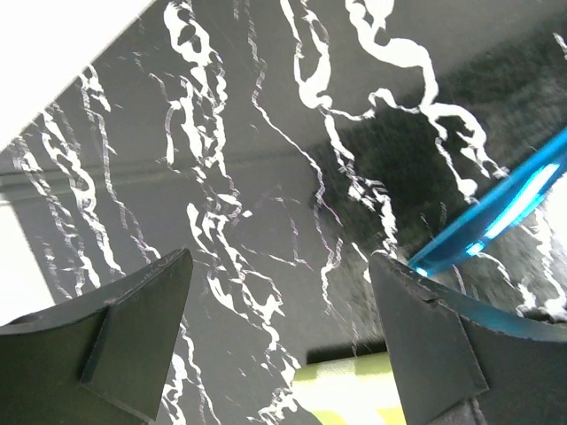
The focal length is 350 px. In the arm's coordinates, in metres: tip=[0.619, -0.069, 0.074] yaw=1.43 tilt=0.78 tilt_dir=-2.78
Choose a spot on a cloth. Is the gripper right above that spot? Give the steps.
Cloth: at (349, 391)
Going straight down, the gripper lands at: (323, 231)
Offset right in the picture: about 0.025 m
Offset up in the picture: about -0.085 m
Picture right, in the arm's axes = (cos(yaw), sin(yaw)) = (cos(1.43), sin(1.43)) = (0.140, 0.990)
Picture up, in the arm's axes = (-sin(yaw), cos(yaw)) = (-0.990, 0.140)
Move = offset right * picture right + offset up * picture up = 0.025 * (0.140, 0.990) + (-0.085) * (-0.990, 0.140) = (0.088, 0.013) m
Target = tip + move = (0.619, -0.069) + (0.088, 0.013) = (0.707, -0.056) m
Length of the move = sqrt(0.088^2 + 0.013^2) = 0.089 m
Lined up (within 0.02 m)? 0.089 >= 0.02, so no
